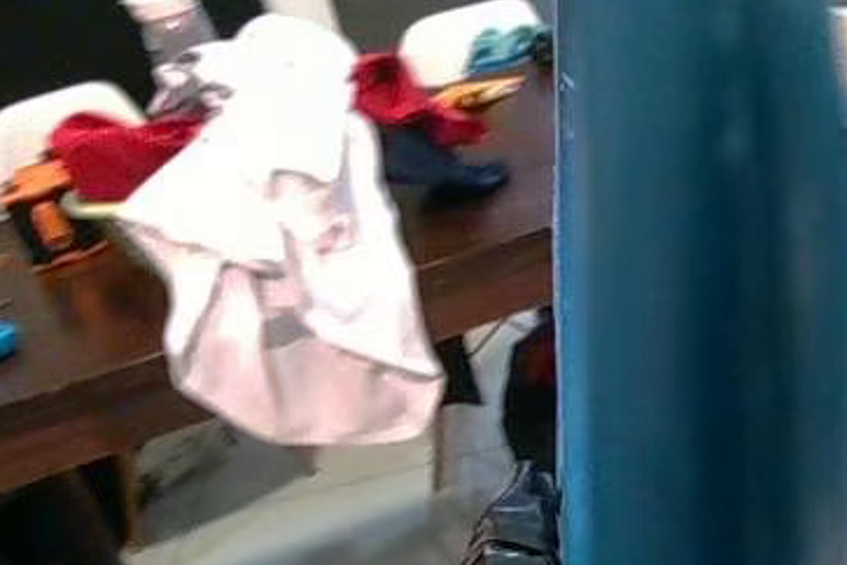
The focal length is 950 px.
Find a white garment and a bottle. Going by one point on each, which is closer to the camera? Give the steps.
White garment: at (269, 229), depth ≈ 70.4 cm
Bottle: at (164, 3), depth ≈ 109.7 cm
Depths: 70.4 < 109.7
Answer: white garment
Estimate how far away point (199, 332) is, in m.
0.703
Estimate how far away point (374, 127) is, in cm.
76.4
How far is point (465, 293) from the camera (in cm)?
73.9
